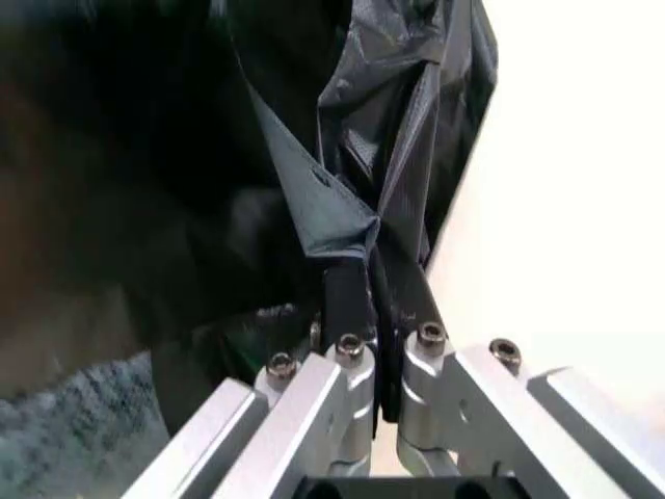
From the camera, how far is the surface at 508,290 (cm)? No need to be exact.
30 cm.
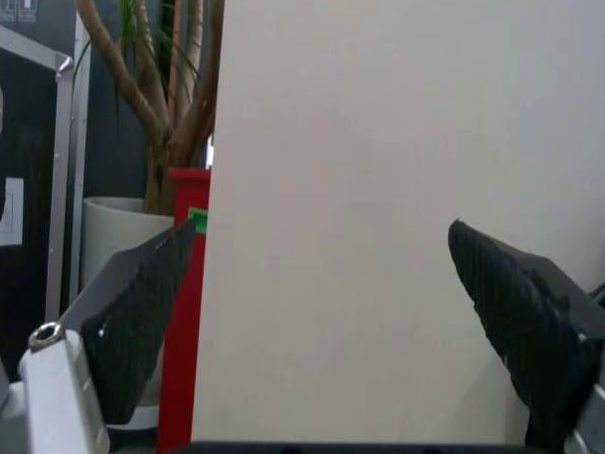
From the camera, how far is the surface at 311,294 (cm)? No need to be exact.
49 cm.
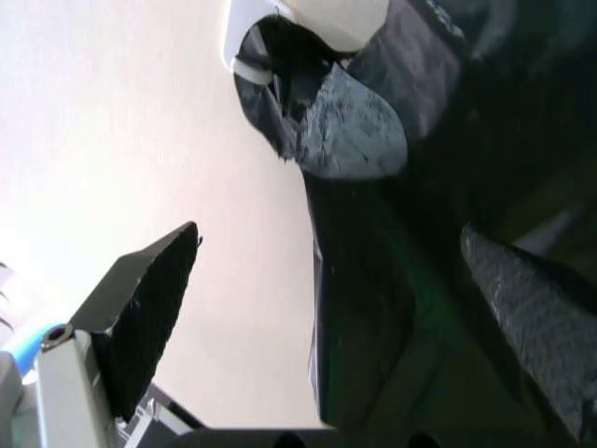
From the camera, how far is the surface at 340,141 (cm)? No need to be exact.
17 cm.
